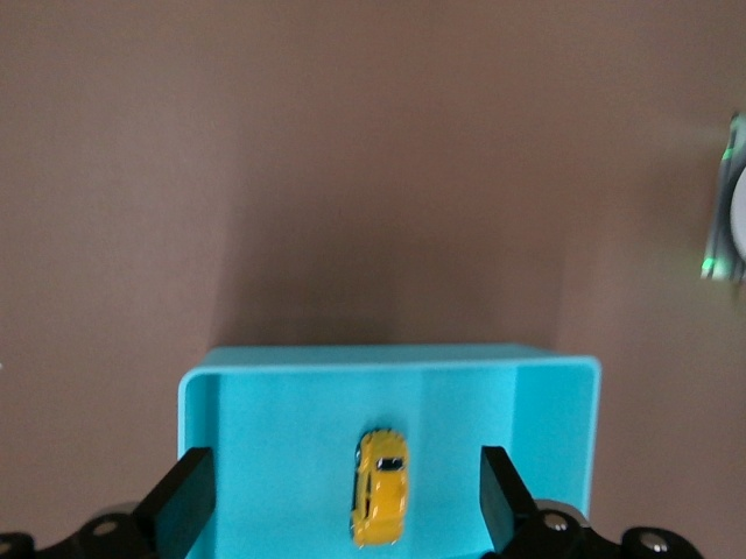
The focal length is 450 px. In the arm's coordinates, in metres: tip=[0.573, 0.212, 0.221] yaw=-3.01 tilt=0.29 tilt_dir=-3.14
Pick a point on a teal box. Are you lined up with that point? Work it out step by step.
Teal box: at (283, 414)
Going straight down, the gripper lands at: (288, 326)
Offset right in the image ≈ -0.008 m
Offset up in the image ≈ -0.076 m
Image right, in the arm's axes = (cos(yaw), sin(yaw)) = (cos(-3.01), sin(-3.01)) = (-0.991, -0.131)
Image up, in the arm's axes = (-sin(yaw), cos(yaw)) = (0.131, -0.991)
Move = offset right * image right + offset up * image up = -0.008 * (-0.991, -0.131) + (-0.076) * (0.131, -0.991) = (-0.002, 0.076) m
Target = tip + move = (0.573, 0.212) + (-0.002, 0.076) = (0.571, 0.288) m
Distance to move = sqrt((-0.002)^2 + 0.076^2) = 0.076 m
Lined up (within 0.02 m)? 0.076 >= 0.02, so no
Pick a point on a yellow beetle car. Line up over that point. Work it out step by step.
Yellow beetle car: at (381, 457)
Going straight down, the gripper lands at: (288, 326)
Offset right in the image ≈ 0.071 m
Offset up in the image ≈ -0.112 m
Image right, in the arm's axes = (cos(yaw), sin(yaw)) = (cos(-3.01), sin(-3.01)) = (-0.991, -0.131)
Image up, in the arm's axes = (-sin(yaw), cos(yaw)) = (0.131, -0.991)
Move = offset right * image right + offset up * image up = 0.071 * (-0.991, -0.131) + (-0.112) * (0.131, -0.991) = (-0.085, 0.102) m
Target = tip + move = (0.573, 0.212) + (-0.085, 0.102) = (0.488, 0.314) m
Distance to move = sqrt((-0.085)^2 + 0.102^2) = 0.133 m
Lined up before the move (within 0.02 m)? 0.133 >= 0.02, so no
